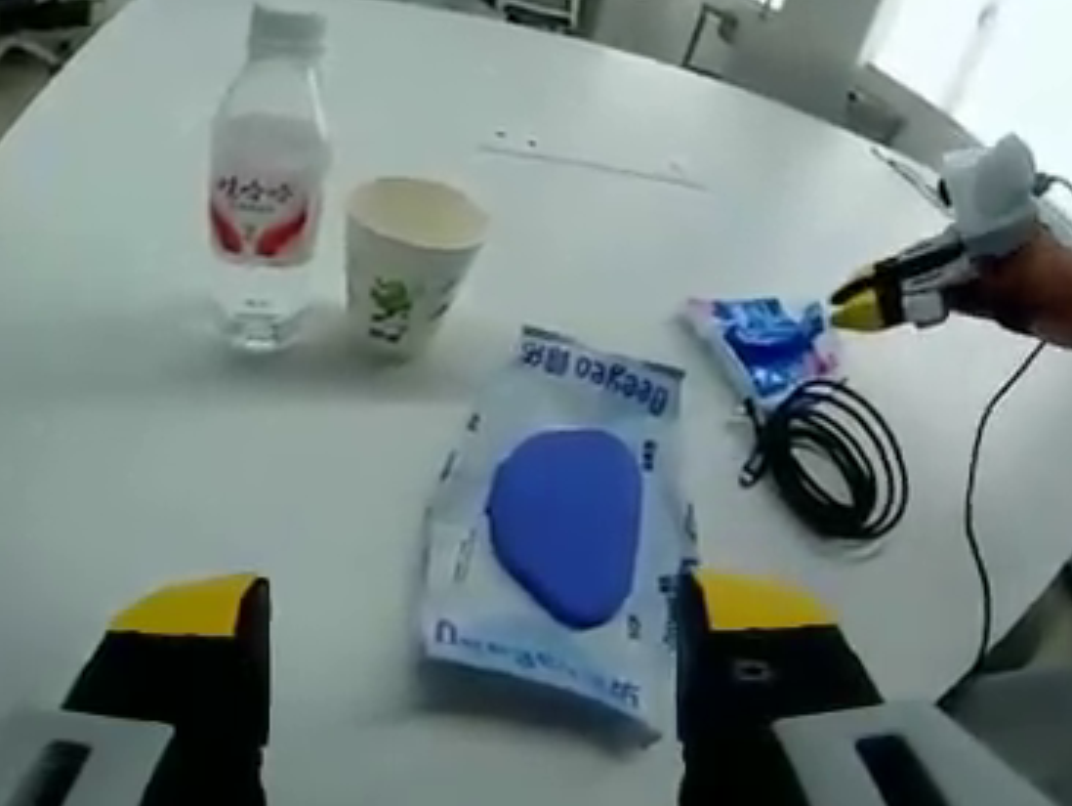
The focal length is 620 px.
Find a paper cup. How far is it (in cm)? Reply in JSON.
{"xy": [402, 274], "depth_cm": 29.5}
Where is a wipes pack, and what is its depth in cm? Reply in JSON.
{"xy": [557, 523], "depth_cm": 26.6}
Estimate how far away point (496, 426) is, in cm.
30.0
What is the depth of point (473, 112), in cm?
65.3
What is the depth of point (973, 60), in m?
1.89
